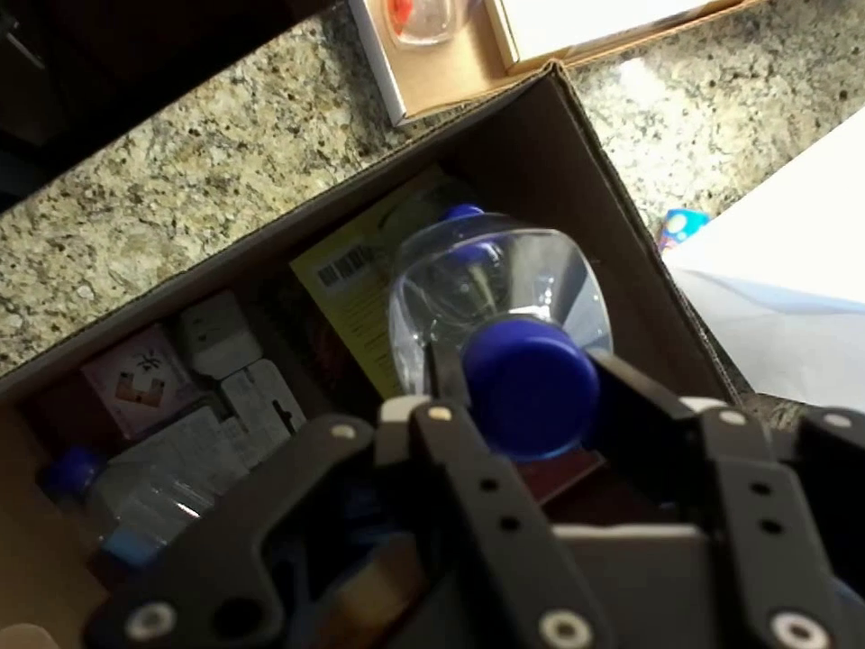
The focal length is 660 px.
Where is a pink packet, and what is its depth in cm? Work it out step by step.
Location: (140, 384)
Opposite edges: (104, 405), (179, 361)
Size in the image = sqrt((179 - 104)^2 + (405 - 361)^2) = 87 px
Physical size ≈ 5.9 cm
Depth = focal length * physical size / size in the image = 660 * 5.9 / 87 = 44.8 cm
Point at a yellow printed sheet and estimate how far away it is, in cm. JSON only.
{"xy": [353, 297], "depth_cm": 50.9}
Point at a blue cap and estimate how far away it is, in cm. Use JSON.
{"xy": [530, 388], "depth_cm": 15.5}
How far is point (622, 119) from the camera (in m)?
0.582
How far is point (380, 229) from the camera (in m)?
0.506
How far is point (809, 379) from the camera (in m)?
0.484
